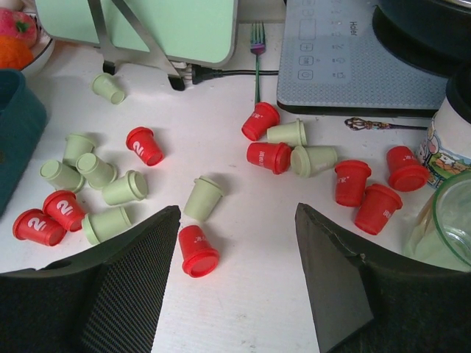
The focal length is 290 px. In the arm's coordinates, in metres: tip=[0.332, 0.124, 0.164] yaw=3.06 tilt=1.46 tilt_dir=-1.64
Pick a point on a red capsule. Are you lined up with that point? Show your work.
Red capsule: at (197, 250)
Spot straight below the gripper: (255, 284)
Offset right in the picture ≈ -0.048 m
Offset up in the picture ≈ 0.023 m
Picture right, in the arm's axes = (cos(yaw), sin(yaw)) = (cos(3.06), sin(3.06)) = (-0.997, 0.082)
Picture up, in the arm's axes = (-sin(yaw), cos(yaw)) = (-0.082, -0.997)
Move = offset right * picture right + offset up * picture up = -0.048 * (-0.997, 0.082) + 0.023 * (-0.082, -0.997) = (0.046, -0.027) m
Goal = tip + move = (0.332, 0.124) + (0.046, -0.027) = (0.378, 0.097) m
Distance to move = sqrt(0.046^2 + (-0.027)^2) = 0.053 m
Lined up (within 0.02 m)? 0.053 >= 0.02, so no
